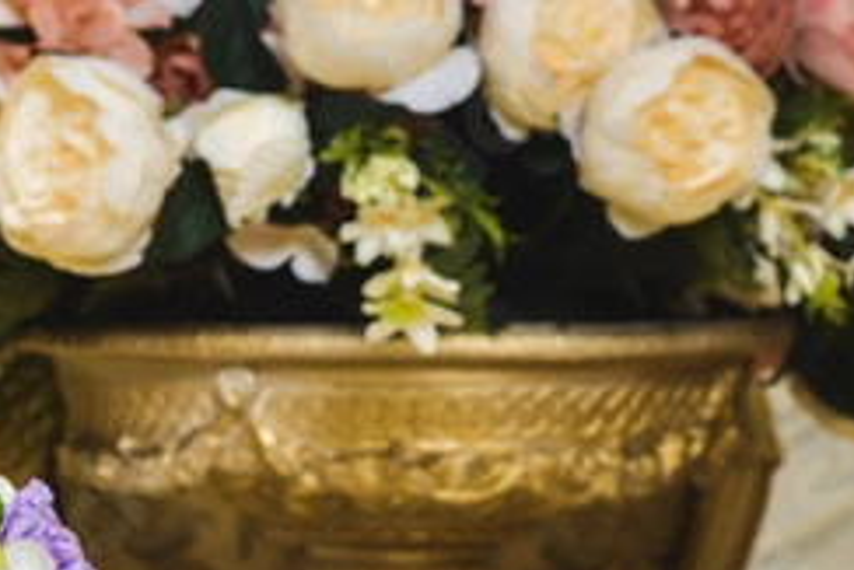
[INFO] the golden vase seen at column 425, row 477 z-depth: 184.9 cm
